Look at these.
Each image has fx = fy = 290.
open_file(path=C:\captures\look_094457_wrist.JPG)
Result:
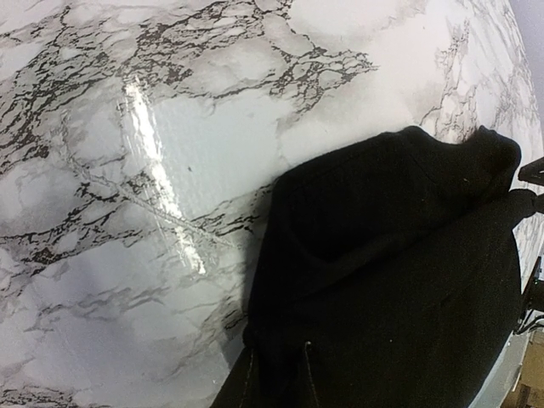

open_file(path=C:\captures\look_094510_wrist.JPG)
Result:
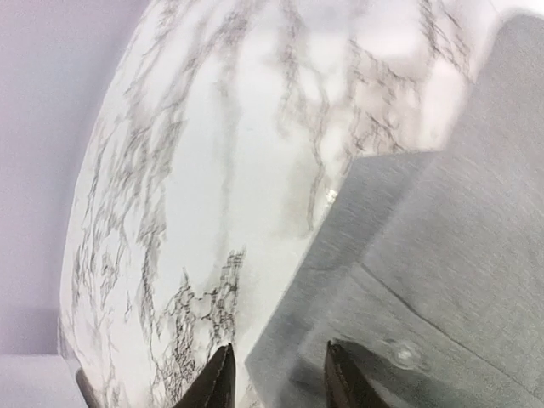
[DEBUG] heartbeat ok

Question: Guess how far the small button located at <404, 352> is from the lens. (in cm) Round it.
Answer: 8

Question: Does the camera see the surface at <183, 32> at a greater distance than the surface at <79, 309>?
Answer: No

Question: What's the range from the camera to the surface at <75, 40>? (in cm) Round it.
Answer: 29

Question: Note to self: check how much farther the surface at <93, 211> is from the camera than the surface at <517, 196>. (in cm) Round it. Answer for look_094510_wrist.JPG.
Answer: 23

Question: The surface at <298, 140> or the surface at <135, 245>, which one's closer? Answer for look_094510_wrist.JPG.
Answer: surface at <298, 140>

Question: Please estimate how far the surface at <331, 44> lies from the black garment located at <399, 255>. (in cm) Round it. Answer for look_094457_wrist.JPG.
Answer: 11

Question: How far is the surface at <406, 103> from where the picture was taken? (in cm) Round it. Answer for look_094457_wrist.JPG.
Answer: 15

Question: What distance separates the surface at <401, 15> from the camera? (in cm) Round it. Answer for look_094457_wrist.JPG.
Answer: 15

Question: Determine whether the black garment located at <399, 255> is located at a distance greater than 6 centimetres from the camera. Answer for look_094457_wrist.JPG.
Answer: Yes

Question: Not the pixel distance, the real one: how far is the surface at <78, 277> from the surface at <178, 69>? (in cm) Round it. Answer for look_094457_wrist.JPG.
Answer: 8

